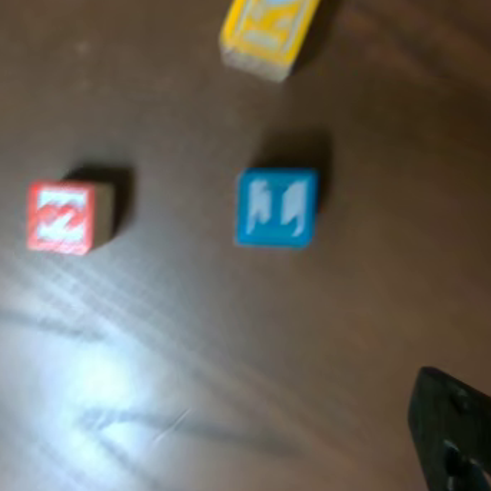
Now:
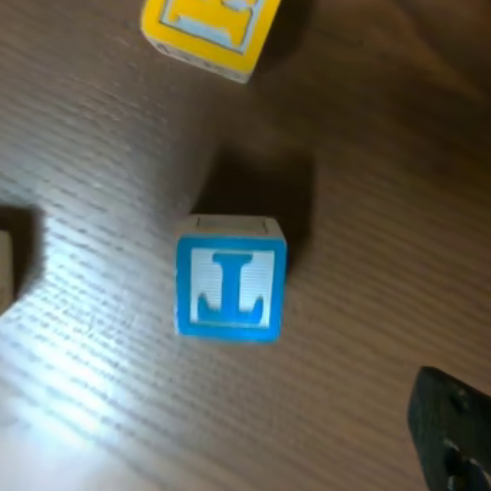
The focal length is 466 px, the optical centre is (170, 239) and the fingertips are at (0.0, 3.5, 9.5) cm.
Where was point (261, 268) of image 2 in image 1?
[298, 193]
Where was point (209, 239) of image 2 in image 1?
[262, 173]
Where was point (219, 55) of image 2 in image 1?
[271, 54]
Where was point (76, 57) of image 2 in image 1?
[168, 68]
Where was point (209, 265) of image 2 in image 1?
[262, 192]
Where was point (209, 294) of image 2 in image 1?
[261, 212]
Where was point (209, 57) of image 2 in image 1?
[264, 57]
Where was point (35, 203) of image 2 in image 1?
[133, 165]
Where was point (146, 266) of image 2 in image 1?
[212, 209]
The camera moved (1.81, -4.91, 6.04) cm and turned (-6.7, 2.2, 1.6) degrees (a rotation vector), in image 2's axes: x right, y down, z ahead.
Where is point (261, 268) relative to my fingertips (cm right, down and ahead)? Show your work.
Match in image 1: (298, 193)
Lens distortion: small
With the camera's turn undone = (298, 193) rotated by (6.7, -2.2, -1.6) degrees = (279, 134)
Shift in y = 134 - 268 = -134 px
Pixels from centre = 134 - 239 = -105 px
Depth = (focal length * move down - pixels from centre * move ahead) / shift = (466 * (-4.91) - (-105) * 6.04) / (-134) = (-2288.06 - (-634.2)) / (-134) = -1653.86 / (-134) = 12.3 cm
Right of the camera = (x - centre x) * depth / focal length = (261 - 170) * 12.3 / 466 = 2.4 cm
Down from the camera = (y - centre y) * depth / focal length = (268 - 239) * 12.3 / 466 = 0.8 cm
Offset = (right, down, depth) - fingertips = (2.4, 0.8, 12.3) - (0.0, 3.5, 9.5) = (2.4, -2.7, 2.8) cm
Is that point where the fingertips would close? no
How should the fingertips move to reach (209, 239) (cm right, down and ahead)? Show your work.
Match in image 1: (262, 173)
Lens distortion: small
With the camera's turn undone = (262, 173) rotated by (6.7, -2.2, -1.6) degrees = (243, 115)
Shift in y = 115 - 239 = -124 px
Pixels from centre = 115 - 239 = -124 px
Depth = (focal length * move down - pixels from centre * move ahead) / shift = (466 * (-4.91) - (-124) * 6.04) / (-124) = (-2288.06 - (-748.96)) / (-124) = -1539.1 / (-124) = 12.4 cm
Right of the camera = (x - centre x) * depth / focal length = (209 - 170) * 12.4 / 466 = 1.0 cm
Down from the camera = (y - centre y) * depth / focal length = (239 - 239) * 12.4 / 466 = 0.0 cm
Offset = (right, down, depth) - fingertips = (1.0, 0.0, 12.4) - (0.0, 3.5, 9.5) = (1.0, -3.5, 2.9) cm
Is that point where the fingertips would close? no
